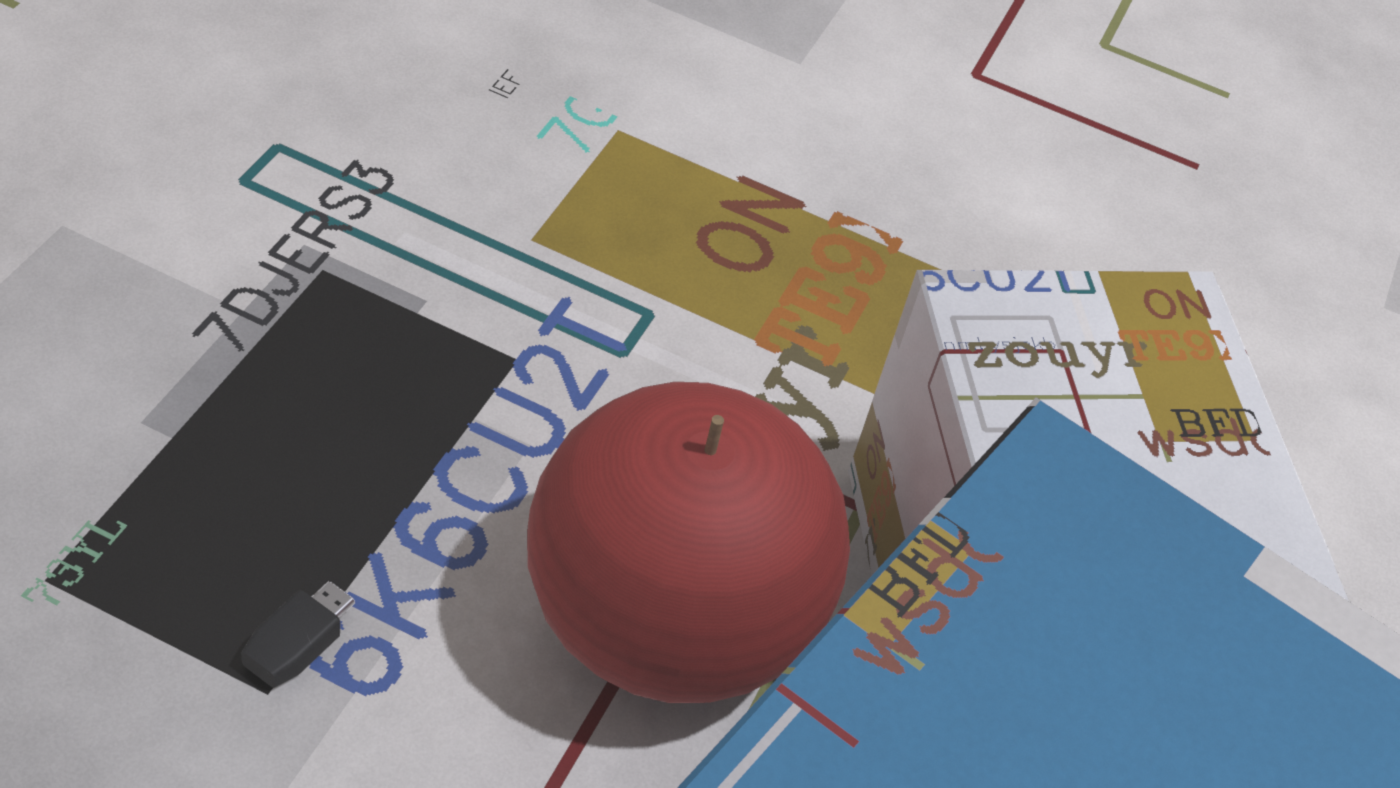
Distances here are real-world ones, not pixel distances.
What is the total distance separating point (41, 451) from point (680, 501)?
0.539 feet

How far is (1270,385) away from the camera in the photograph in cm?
50.9

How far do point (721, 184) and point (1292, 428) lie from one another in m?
0.172

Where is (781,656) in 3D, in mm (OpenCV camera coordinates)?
(17, 55, 387)

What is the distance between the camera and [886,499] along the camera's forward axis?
0.434m

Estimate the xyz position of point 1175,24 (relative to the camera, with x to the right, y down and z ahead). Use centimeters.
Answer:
(15.8, -12.3, 61.0)

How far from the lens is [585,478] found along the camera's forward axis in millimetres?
382

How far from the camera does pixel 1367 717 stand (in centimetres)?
18.6

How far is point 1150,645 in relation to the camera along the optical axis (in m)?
0.188

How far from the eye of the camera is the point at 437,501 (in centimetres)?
44.3

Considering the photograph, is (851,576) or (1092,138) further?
(1092,138)

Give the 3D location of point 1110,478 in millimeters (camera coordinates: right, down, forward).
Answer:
(45, 9, 202)

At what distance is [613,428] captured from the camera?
0.388 meters

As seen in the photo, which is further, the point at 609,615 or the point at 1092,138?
the point at 1092,138

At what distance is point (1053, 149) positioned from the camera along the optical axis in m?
0.560

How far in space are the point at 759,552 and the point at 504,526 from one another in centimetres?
8.9

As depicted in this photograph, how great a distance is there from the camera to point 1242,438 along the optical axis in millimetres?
391

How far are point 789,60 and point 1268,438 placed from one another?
9.03 inches

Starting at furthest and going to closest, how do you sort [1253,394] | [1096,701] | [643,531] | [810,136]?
[810,136] > [1253,394] > [643,531] > [1096,701]

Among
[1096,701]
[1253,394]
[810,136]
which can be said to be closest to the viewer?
[1096,701]

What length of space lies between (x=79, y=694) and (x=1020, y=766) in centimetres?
27.6

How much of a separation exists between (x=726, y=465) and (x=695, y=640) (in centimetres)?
3.6
